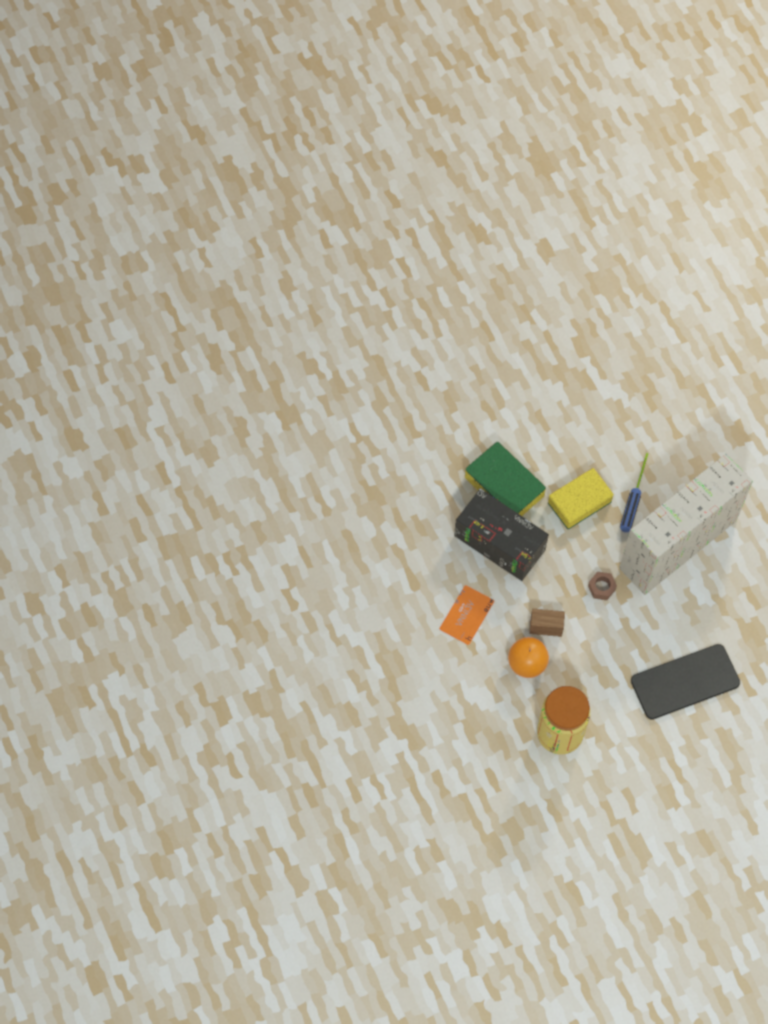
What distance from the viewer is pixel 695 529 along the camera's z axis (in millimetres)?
3181

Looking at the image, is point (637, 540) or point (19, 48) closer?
point (637, 540)

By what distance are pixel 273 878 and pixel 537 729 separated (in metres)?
0.46

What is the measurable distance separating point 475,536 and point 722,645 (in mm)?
417

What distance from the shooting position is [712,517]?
10.498 ft

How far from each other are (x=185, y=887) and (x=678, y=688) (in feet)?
2.64

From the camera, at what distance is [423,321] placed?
3484 millimetres

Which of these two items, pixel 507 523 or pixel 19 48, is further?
pixel 19 48

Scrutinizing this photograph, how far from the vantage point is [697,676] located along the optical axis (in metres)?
3.23

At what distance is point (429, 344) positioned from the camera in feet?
11.38

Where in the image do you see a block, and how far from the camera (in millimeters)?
[547,622], 3233 millimeters

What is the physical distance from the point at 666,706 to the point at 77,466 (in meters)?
1.01

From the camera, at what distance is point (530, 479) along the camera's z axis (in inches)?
131.27

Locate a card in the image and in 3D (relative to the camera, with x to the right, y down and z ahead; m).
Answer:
[466,615], at (0.129, 0.161, 3.279)

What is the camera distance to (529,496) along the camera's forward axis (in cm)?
332.3

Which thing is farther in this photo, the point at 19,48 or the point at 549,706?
the point at 19,48

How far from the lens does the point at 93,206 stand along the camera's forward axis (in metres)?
3.57

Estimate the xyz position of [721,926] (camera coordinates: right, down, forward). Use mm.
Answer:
(496, 609, 3091)

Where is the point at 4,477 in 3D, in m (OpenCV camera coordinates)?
(-0.607, -0.055, 3.367)
